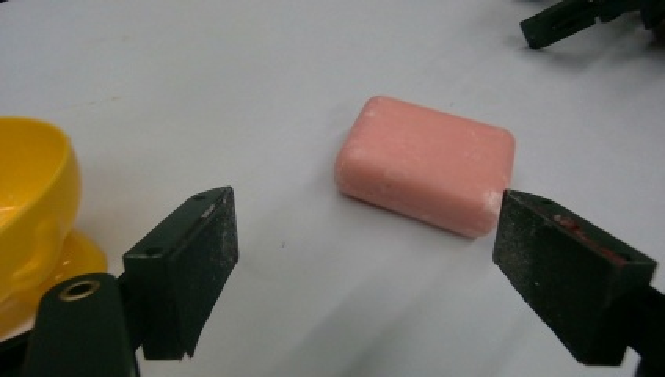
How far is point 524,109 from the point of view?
213 mm

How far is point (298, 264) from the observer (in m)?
0.151

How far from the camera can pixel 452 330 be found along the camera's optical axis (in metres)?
0.136

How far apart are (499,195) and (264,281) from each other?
0.350ft

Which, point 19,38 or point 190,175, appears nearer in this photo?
point 190,175

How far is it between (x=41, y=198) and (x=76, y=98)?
0.145m

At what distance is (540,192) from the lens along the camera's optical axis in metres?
0.176

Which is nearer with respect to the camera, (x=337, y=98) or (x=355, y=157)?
(x=355, y=157)

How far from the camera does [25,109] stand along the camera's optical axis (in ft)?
0.680

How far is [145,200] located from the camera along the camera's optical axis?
0.170m

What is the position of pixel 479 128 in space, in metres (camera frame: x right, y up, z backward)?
(0.071, 0.029, -0.164)

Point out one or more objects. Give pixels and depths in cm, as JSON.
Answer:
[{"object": "pink soap bar", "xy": [427, 165], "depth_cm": 14.9}]

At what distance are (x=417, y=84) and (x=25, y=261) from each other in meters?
0.214

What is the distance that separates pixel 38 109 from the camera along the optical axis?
20.7 centimetres

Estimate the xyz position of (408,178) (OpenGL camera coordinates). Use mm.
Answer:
(33, 5, -147)

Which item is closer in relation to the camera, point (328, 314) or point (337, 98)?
point (328, 314)

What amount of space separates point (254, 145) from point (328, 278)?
88 millimetres

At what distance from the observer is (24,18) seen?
0.877 feet
